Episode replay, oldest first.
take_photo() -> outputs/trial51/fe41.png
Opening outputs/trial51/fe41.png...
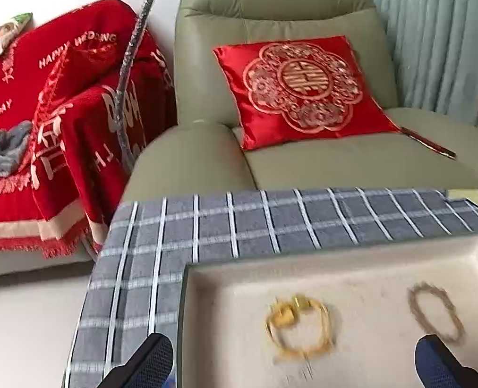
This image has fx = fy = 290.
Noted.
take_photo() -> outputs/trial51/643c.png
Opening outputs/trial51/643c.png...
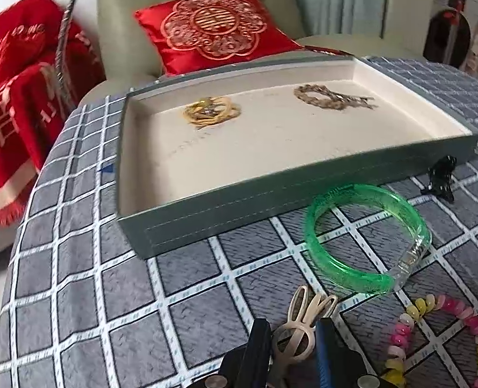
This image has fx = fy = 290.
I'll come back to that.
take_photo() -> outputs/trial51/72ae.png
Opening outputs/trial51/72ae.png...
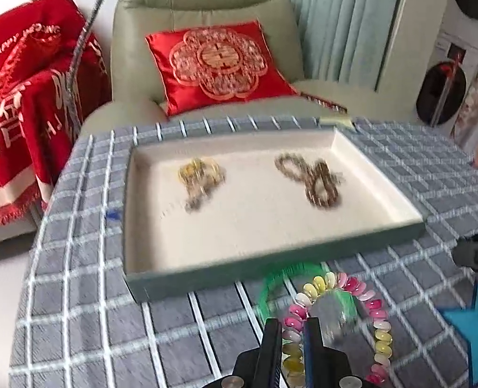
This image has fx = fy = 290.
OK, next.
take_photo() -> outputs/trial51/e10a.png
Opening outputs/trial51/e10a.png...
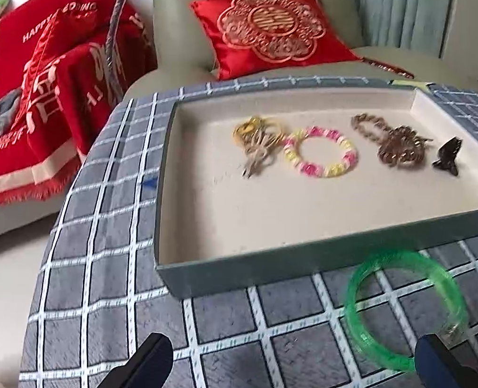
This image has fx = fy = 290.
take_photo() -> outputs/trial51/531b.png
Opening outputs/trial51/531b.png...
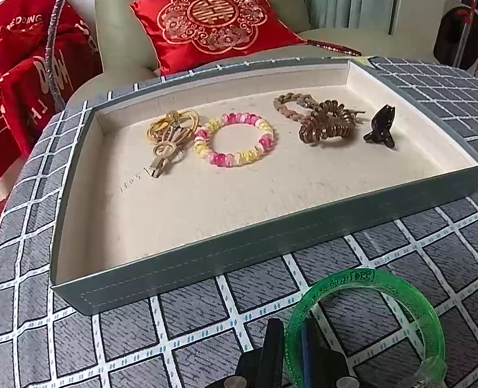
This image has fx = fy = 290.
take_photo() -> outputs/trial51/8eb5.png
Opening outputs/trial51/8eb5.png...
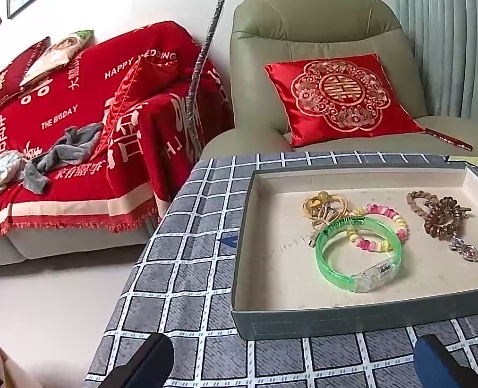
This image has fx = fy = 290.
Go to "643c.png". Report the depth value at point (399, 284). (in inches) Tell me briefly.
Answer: Maybe 4.8 inches.
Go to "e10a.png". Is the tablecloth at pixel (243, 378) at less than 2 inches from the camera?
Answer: No
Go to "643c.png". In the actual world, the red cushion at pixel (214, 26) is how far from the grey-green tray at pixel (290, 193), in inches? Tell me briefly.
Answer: Around 31.3 inches.
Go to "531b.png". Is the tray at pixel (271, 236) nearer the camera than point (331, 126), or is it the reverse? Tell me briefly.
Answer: Pretty sure it's the tray at pixel (271, 236).
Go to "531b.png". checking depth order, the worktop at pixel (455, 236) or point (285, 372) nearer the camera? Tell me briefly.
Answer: It's point (285, 372).
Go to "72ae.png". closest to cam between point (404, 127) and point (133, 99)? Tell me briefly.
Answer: Point (404, 127) is in front.
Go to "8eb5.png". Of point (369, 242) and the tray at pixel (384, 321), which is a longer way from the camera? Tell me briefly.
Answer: Looks like point (369, 242).
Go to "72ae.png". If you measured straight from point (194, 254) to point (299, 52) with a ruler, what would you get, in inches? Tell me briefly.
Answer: I get 45.7 inches.
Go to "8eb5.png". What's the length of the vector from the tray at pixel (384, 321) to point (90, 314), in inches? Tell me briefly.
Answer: 44.1 inches
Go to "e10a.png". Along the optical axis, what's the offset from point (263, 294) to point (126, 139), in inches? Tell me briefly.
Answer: It's 6.5 inches deeper.
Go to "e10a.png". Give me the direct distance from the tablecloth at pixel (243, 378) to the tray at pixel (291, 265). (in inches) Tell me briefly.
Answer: Best guess: 2.6 inches.
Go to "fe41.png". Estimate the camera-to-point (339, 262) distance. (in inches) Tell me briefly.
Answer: Close to 8.8 inches.
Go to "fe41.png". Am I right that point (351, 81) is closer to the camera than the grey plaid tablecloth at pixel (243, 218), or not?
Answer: No
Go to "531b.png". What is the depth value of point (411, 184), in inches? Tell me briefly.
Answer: Around 5.6 inches.
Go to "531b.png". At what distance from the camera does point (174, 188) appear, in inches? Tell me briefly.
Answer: Somewhere near 8.0 inches.
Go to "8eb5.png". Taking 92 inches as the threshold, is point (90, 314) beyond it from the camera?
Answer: No
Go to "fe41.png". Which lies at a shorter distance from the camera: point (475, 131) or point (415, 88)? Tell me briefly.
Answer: The nearer one is point (475, 131).
